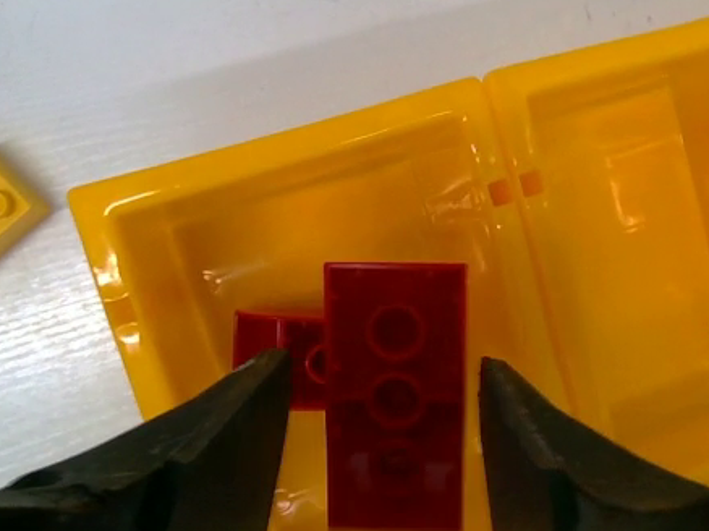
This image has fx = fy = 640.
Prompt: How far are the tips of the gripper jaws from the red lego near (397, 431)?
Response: ~0.019 meters

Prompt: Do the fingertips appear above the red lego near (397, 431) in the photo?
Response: yes

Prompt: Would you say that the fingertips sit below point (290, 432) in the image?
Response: no

